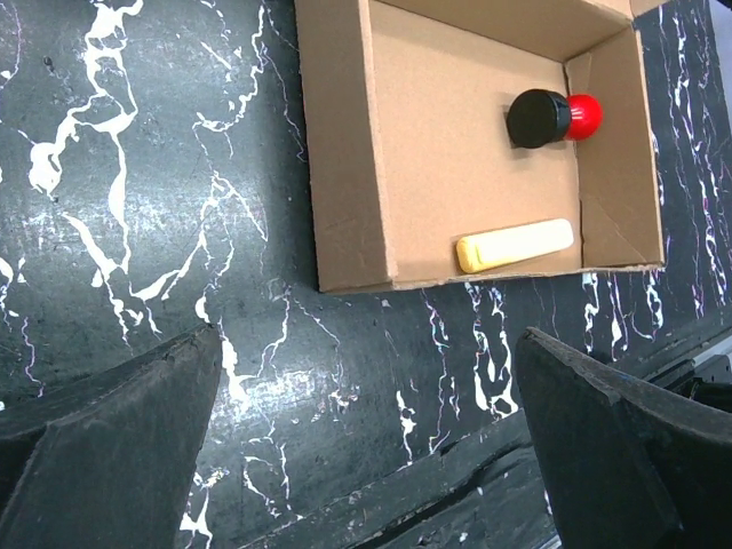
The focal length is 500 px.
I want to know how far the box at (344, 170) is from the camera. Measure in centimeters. 24.0 cm
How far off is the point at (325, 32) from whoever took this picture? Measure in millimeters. 252 mm
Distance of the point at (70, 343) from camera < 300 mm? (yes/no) yes
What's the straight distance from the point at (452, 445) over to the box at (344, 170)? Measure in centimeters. 19.0 cm
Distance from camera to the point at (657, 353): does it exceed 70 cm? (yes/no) no
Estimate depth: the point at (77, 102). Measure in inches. 8.3 in
